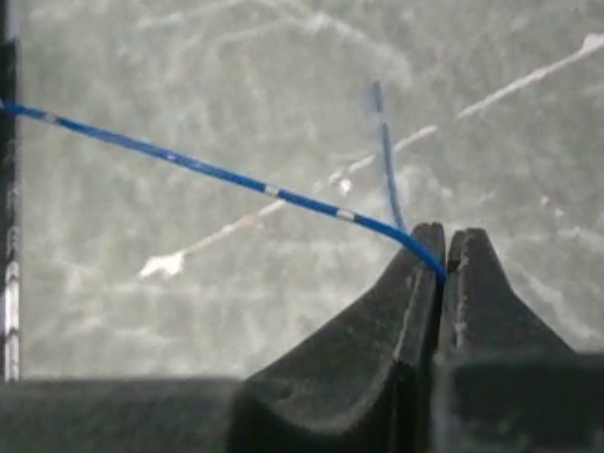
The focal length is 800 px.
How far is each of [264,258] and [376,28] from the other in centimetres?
15.5

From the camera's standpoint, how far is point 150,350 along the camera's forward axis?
0.52 m

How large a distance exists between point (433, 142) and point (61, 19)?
373 millimetres

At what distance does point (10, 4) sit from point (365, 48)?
1.230ft

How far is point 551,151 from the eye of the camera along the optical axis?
1.304 feet

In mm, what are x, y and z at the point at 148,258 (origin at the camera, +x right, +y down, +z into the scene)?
(-92, 19, 541)

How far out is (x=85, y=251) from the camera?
0.58 meters

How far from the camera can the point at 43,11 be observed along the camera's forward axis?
69.6cm

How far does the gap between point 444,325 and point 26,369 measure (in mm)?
516

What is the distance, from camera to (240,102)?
53.8 cm

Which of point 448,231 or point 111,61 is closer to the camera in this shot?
point 448,231

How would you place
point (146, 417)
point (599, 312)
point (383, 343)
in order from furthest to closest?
point (599, 312) → point (383, 343) → point (146, 417)

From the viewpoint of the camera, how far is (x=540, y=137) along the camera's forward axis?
403 mm

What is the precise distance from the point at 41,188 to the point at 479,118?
340 millimetres

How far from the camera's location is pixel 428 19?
1.537ft

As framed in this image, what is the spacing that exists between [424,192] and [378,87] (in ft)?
0.26

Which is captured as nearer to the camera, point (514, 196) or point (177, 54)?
point (514, 196)

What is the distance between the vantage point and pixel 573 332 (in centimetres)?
36.6

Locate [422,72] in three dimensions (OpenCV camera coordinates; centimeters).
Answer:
(7.0, -9.0, 46.0)

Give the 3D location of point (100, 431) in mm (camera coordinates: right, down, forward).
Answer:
(-8, 8, 36)

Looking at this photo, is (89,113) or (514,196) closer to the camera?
(514,196)

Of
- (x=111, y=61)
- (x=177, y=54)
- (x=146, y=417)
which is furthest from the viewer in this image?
(x=111, y=61)

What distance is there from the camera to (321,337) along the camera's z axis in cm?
9.4
